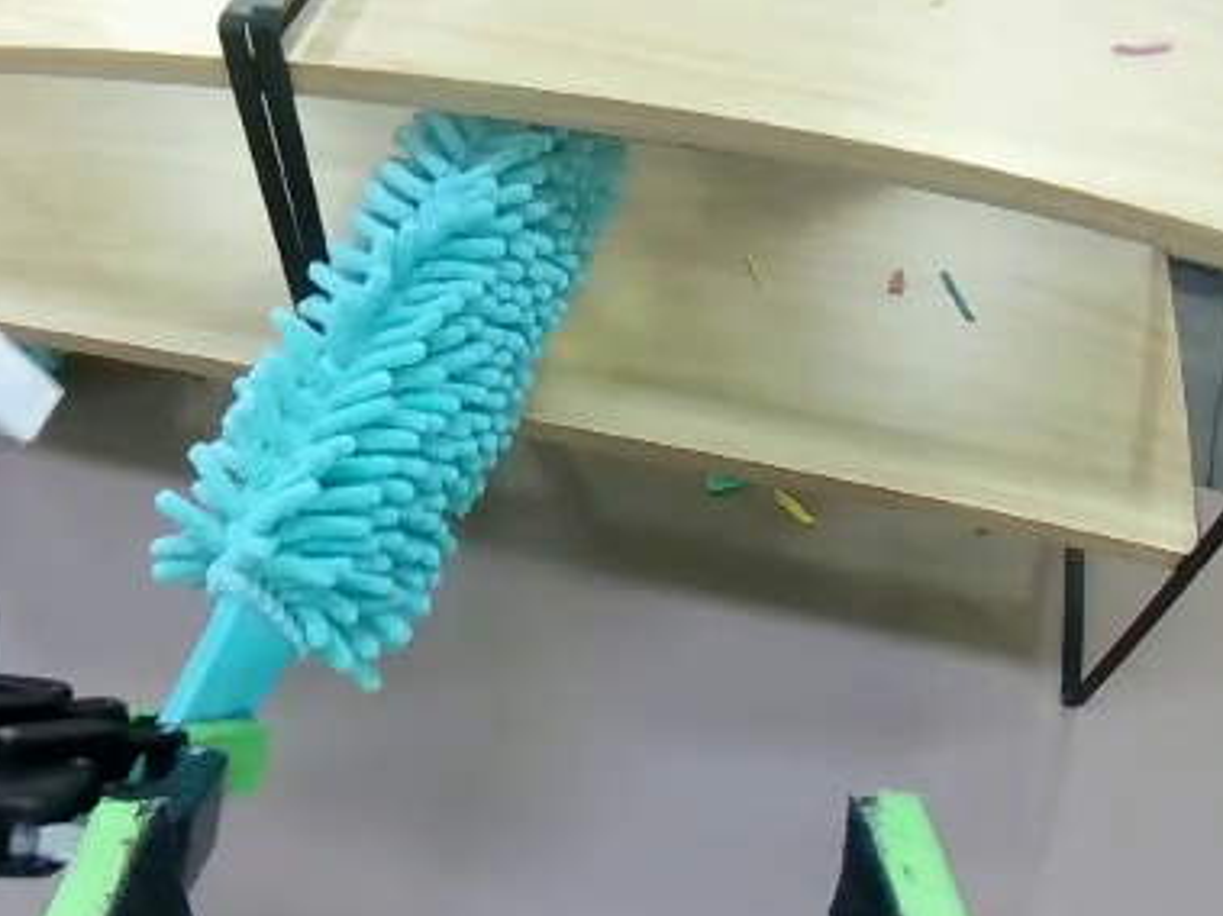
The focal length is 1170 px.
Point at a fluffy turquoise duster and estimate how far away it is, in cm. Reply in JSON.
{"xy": [372, 424], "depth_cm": 36.3}
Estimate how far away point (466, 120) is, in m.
0.415
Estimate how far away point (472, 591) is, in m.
0.650
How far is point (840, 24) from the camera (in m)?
0.376
